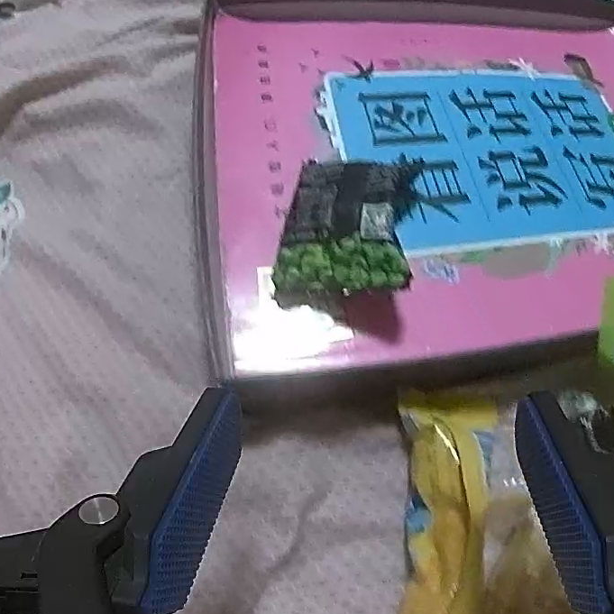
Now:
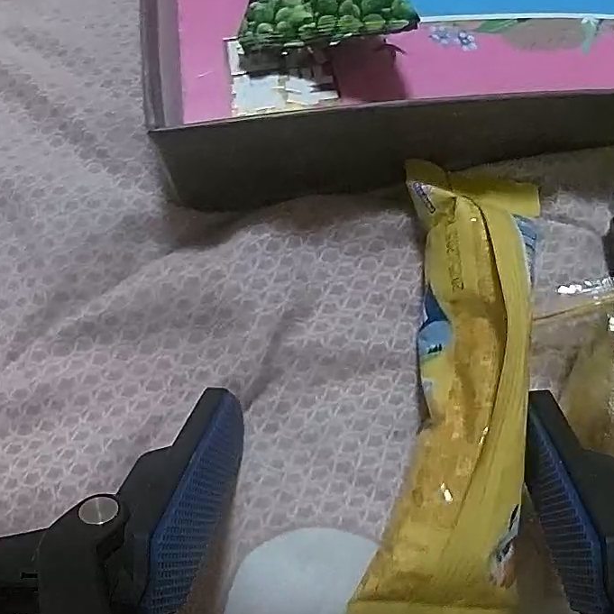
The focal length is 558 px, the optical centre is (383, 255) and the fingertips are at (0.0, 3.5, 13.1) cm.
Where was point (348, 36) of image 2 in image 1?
[358, 287]
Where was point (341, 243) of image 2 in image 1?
[348, 447]
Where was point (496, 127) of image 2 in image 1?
[465, 366]
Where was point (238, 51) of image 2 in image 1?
[270, 284]
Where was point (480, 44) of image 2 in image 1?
[462, 276]
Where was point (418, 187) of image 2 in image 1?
[407, 414]
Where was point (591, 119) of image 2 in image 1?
[540, 352]
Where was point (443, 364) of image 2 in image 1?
[425, 540]
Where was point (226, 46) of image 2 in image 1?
[259, 273]
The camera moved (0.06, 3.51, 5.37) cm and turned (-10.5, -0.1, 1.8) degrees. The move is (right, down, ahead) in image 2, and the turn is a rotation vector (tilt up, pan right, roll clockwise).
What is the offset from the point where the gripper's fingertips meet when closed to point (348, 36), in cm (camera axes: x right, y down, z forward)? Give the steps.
Match in image 1: (358, 287)
Lens distortion: too large to triangulate
Estimated depth: about 14.5 cm
Right of the camera: about -1.0 cm
Down from the camera: about -6.0 cm
From the fingertips = (right, down, depth) - fingertips = (-1.0, -6.0, 14.5) - (0.0, 3.5, 13.1) = (-1.0, -9.5, 1.4) cm
Would closing now pinch that exact spot? no
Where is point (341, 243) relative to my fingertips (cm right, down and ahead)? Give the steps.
Match in image 1: (348, 447)
Lens distortion: too large to triangulate
Estimated depth: about 13.8 cm
Right of the camera = (x - centre x) * depth / focal length = (341 - 383) * 13.8 / 558 = -1.0 cm
Down from the camera = (y - centre y) * depth / focal length = (243 - 255) * 13.8 / 558 = -0.3 cm
From the fingertips = (right, down, depth) - fingertips = (-1.0, -0.3, 13.8) - (0.0, 3.5, 13.1) = (-1.0, -3.8, 0.7) cm
Would closing now pinch that exact spot? no
